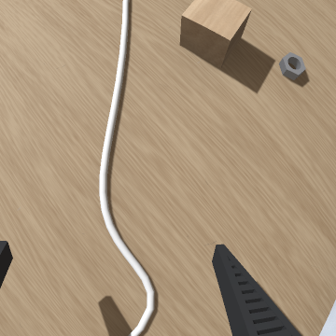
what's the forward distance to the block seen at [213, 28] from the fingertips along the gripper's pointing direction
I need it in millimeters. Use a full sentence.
Counting only the direction the gripper points, the block seen at [213, 28] is ahead of the jaw tips by 93 millimeters.
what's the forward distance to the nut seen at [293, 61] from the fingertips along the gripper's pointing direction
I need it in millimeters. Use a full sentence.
Counting only the direction the gripper points, the nut seen at [293, 61] is ahead of the jaw tips by 113 millimeters.
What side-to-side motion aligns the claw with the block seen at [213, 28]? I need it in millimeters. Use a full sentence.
Relative to the jaws, the side-to-side position of the block seen at [213, 28] is 68 millimeters to the right.
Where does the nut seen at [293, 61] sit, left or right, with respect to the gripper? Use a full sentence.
To grasp the nut seen at [293, 61], the jaws have to slide right.
